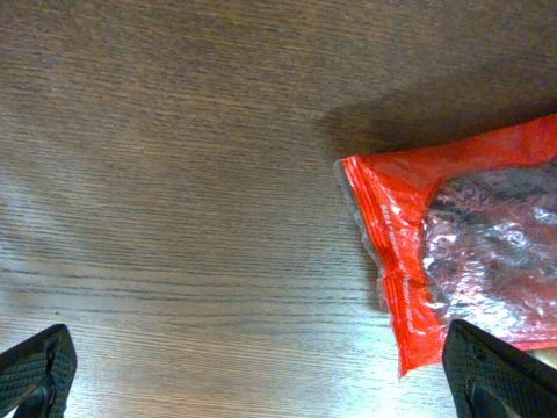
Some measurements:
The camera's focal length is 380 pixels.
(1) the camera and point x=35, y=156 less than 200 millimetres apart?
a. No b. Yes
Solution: b.
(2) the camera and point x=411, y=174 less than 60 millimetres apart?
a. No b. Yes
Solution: a.
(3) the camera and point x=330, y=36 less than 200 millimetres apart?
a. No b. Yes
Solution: b.
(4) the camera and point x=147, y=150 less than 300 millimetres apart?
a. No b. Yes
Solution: b.
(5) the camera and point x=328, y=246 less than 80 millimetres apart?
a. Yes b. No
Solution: b.
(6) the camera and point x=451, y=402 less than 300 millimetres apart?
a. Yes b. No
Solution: a.
